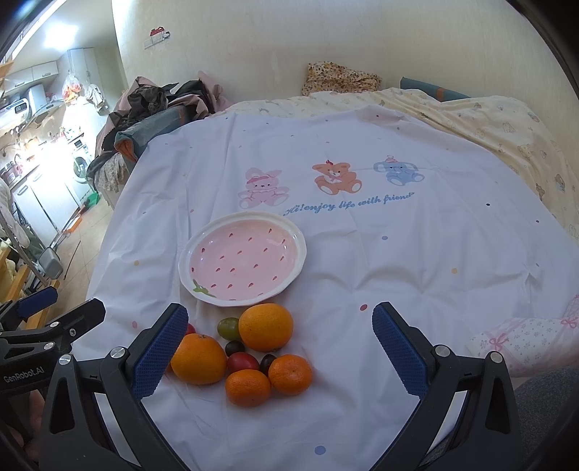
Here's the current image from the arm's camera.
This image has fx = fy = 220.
sensor-to-spot at <248, 420> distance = 0.169 metres
the spot at <278, 300> camera depth = 0.290 metres
the spot at <316, 113> distance from viewpoint = 0.887 metres
